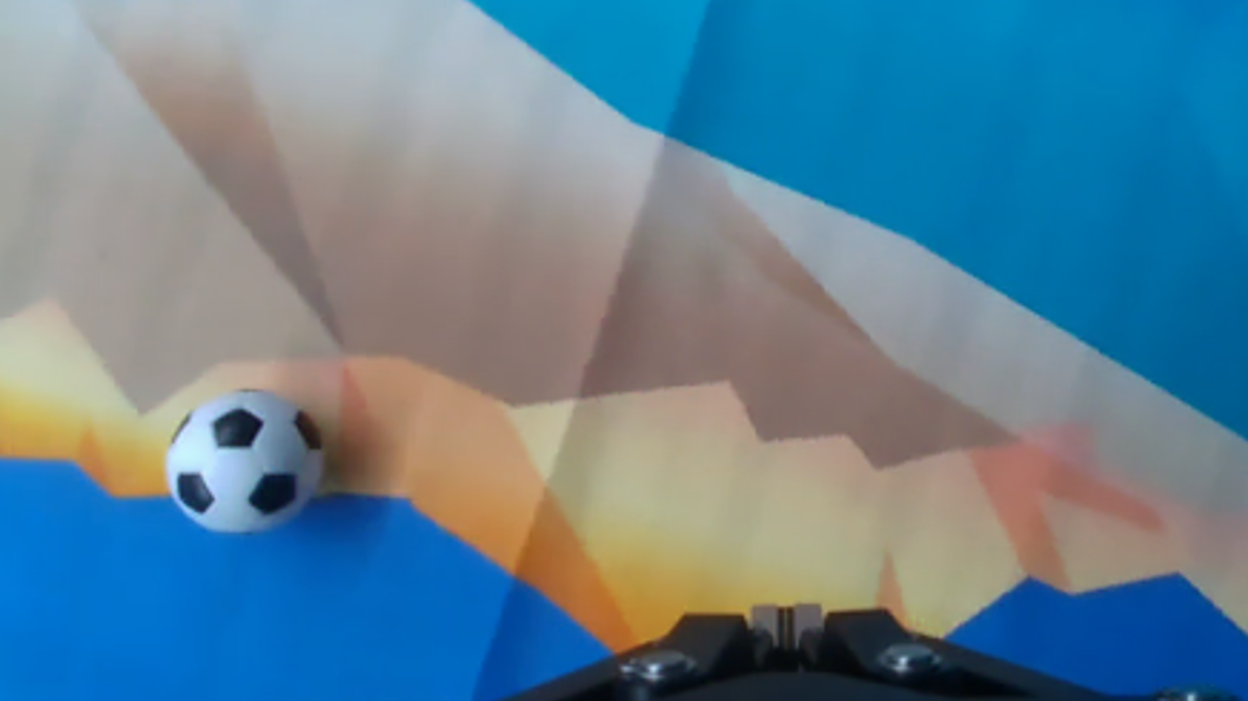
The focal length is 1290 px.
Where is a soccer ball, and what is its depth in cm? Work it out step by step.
Pixel: (244, 459)
Edges: (244, 393), (244, 530)
Size in pixels = 530 - 393 = 137 px
True size ≈ 3.3 cm
Distance = focal length × true size / size in pixels = 1290 × 3.3 / 137 = 31.1 cm
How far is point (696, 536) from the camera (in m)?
0.34
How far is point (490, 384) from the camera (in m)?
0.34
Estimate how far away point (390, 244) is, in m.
0.34
